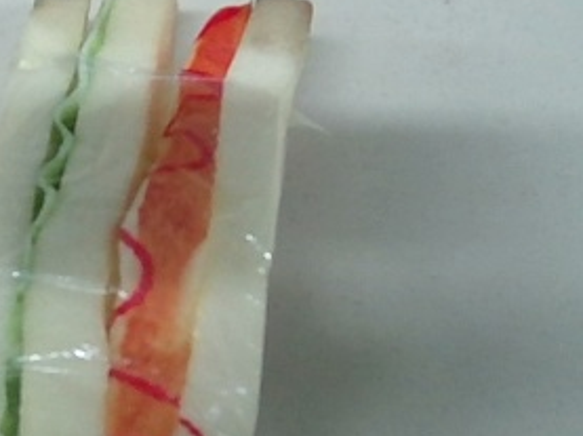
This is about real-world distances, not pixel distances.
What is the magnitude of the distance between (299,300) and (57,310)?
0.100 meters

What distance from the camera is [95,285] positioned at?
0.117m

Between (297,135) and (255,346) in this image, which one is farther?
(297,135)

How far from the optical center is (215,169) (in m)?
0.127

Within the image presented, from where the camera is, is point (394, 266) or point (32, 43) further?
point (394, 266)

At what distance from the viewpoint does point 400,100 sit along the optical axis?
0.201 meters

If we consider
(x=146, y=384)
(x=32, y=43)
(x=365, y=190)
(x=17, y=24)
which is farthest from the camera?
(x=365, y=190)

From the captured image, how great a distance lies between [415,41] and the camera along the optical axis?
199 mm

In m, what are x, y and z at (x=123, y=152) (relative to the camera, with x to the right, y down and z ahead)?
(-0.026, -0.010, 0.125)

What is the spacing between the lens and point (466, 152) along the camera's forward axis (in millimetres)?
208

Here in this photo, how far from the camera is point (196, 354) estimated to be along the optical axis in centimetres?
11.7

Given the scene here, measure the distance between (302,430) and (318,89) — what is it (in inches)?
3.47

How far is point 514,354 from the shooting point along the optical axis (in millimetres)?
223

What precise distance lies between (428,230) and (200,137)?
0.315ft

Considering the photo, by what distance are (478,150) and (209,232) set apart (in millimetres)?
104

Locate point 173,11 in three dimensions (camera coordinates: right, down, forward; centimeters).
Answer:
(-2.0, -3.5, 13.9)

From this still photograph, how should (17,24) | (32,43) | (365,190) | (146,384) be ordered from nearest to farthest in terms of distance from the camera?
(146,384) → (32,43) → (17,24) → (365,190)

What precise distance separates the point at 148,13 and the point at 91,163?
30 mm

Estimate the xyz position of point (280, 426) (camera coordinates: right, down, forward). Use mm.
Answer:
(-3, 54, 215)

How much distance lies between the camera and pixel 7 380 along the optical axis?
110 mm

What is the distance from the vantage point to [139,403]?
111mm

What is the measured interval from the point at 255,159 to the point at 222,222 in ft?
0.038
